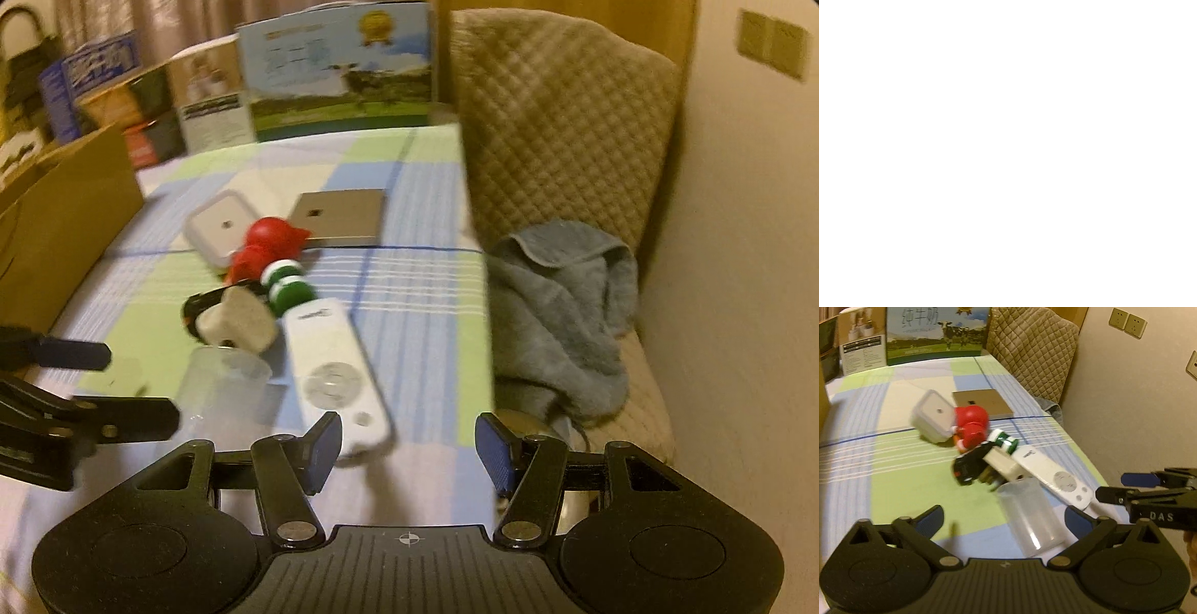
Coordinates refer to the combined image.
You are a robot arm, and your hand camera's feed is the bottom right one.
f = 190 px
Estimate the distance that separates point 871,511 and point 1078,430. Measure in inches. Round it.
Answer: 36
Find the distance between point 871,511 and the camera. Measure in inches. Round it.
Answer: 6
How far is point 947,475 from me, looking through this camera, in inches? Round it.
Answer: 9
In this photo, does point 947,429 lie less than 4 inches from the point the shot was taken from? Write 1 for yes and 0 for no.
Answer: 0
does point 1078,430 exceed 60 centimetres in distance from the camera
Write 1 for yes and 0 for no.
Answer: 1
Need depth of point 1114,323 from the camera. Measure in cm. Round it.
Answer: 54
